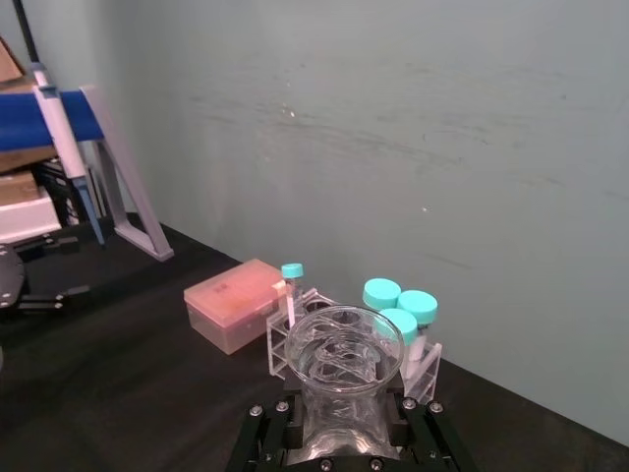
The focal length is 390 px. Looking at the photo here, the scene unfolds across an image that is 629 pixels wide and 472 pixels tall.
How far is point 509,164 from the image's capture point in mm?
581

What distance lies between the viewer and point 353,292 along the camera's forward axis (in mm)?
888

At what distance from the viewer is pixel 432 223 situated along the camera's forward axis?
69.7 cm

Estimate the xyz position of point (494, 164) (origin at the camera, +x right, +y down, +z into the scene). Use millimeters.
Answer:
(279, -111, 595)

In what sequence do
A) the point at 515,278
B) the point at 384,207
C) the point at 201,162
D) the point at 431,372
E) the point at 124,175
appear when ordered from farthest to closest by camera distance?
the point at 201,162 > the point at 384,207 > the point at 515,278 > the point at 124,175 > the point at 431,372

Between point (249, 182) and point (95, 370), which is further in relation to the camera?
point (249, 182)

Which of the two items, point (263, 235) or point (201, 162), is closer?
point (263, 235)

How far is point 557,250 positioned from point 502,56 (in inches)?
11.59

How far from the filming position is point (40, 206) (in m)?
1.474

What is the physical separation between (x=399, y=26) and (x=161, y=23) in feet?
2.303

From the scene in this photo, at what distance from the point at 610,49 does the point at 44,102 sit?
710 millimetres

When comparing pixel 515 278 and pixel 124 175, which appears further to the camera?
pixel 515 278

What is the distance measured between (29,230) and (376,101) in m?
1.449

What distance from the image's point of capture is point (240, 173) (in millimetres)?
1009

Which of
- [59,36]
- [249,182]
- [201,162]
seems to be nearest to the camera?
[249,182]

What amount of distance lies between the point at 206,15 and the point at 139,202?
1.767ft

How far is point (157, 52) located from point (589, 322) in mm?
1172

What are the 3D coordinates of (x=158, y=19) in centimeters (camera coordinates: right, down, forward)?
(-41.0, -57.5, 101.3)

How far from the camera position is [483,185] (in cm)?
61.7

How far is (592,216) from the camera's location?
0.535 meters

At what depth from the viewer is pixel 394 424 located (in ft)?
0.425

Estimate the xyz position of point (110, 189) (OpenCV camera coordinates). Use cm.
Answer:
(-36.2, -8.5, 68.5)

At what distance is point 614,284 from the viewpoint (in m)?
0.545
